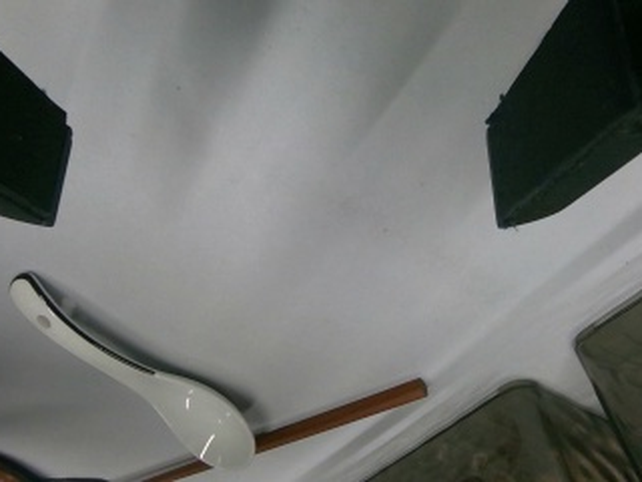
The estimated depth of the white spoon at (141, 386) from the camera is 20.1 cm.
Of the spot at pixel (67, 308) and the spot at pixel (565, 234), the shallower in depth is the spot at pixel (565, 234).
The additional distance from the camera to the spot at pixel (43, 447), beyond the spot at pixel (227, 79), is 14.0 cm.
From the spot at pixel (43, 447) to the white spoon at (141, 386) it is 12.5 cm.
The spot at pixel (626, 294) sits 16.5 cm from the camera.
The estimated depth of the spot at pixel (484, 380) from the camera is 20.0 cm.
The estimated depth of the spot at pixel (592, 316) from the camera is 17.2 cm.
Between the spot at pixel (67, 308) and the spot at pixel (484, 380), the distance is 19.0 cm.
